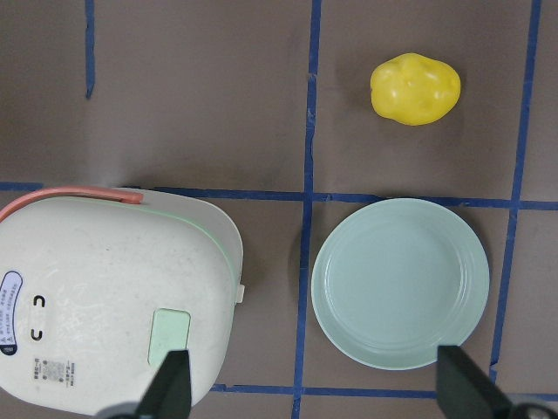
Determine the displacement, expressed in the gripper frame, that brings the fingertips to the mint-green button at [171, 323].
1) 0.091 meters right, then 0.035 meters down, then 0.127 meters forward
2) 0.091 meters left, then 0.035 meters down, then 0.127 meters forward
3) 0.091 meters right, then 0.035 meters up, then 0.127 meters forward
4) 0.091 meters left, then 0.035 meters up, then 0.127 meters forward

2

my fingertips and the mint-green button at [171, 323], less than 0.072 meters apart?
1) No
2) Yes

1

